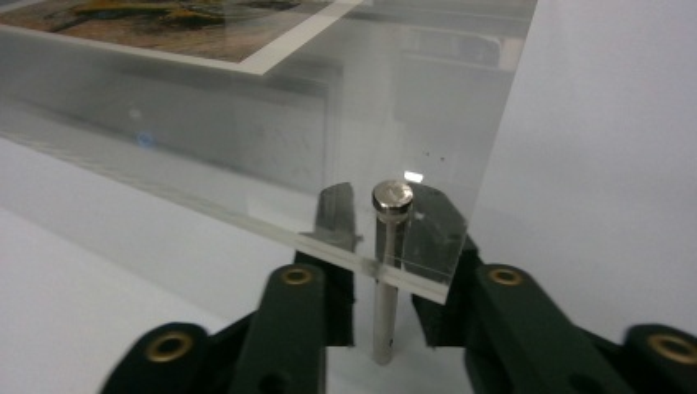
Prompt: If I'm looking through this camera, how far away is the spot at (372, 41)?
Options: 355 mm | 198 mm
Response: 198 mm

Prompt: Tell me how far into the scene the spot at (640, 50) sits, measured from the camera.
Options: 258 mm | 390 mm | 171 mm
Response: 171 mm

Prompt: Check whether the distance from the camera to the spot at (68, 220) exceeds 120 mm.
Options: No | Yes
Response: Yes

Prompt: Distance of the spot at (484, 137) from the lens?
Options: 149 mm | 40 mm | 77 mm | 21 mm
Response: 149 mm

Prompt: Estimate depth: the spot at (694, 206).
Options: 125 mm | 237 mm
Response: 125 mm

